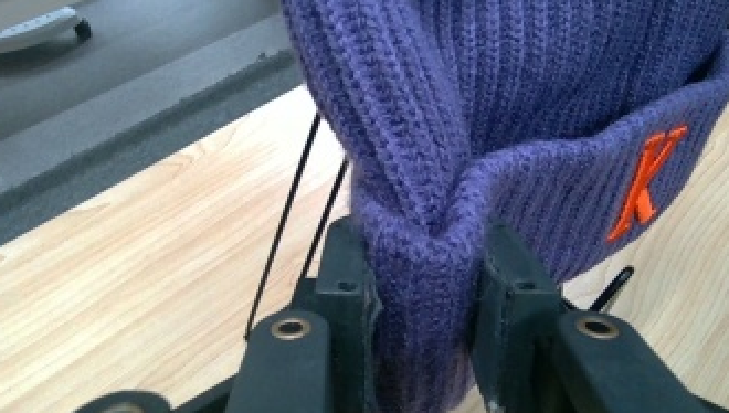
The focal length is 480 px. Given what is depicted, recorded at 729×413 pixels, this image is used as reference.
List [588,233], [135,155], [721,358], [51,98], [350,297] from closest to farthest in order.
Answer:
1. [350,297]
2. [588,233]
3. [721,358]
4. [135,155]
5. [51,98]

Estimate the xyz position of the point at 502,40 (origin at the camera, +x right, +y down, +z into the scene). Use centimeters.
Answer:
(2.8, -3.3, 9.8)

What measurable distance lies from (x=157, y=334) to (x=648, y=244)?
378 millimetres

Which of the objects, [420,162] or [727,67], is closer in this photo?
[420,162]

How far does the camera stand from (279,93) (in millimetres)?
1405

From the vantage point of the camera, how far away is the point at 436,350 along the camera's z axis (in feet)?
0.29

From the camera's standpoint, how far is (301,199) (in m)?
0.41

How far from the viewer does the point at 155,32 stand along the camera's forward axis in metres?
1.61

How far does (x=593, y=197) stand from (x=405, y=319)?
0.07 meters

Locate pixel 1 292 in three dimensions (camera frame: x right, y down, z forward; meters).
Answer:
(-0.272, 0.065, 0.355)

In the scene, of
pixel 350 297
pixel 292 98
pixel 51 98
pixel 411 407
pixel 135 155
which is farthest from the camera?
pixel 51 98

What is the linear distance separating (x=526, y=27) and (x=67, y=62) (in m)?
1.75

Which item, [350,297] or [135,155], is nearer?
[350,297]

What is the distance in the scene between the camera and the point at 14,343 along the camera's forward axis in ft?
1.08

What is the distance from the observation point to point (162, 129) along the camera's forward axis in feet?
4.30

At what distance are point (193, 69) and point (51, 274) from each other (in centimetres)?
124.2

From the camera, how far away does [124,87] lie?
1.43m

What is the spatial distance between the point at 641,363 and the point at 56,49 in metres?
1.88

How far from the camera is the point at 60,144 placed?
1277mm

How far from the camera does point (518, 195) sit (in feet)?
0.33

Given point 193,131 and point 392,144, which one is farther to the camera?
point 193,131

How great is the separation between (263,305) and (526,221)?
0.876 ft

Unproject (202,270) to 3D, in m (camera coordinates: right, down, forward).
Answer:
(-0.124, 0.049, 0.366)
